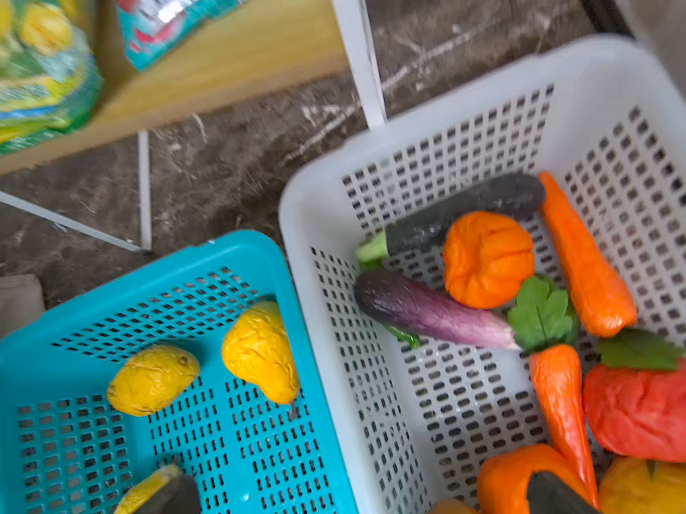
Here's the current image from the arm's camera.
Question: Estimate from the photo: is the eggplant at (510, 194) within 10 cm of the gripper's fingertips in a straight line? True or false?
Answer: false

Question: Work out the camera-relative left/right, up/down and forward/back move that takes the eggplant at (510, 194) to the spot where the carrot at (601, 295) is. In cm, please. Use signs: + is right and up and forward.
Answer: [6.0, -7.7, -2.0]

